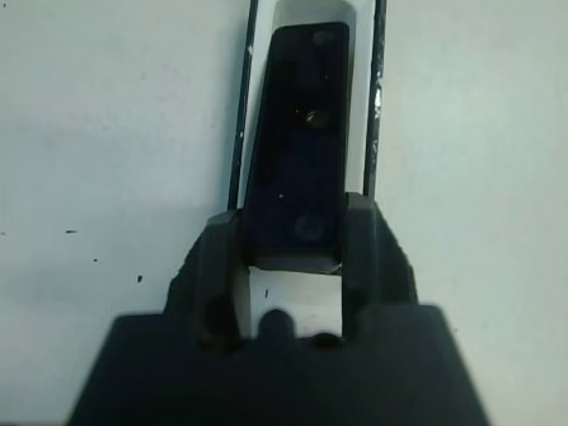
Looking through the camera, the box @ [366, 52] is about 5.5 in away.
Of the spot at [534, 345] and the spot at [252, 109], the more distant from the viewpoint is the spot at [534, 345].
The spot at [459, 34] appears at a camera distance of 6.7 in.
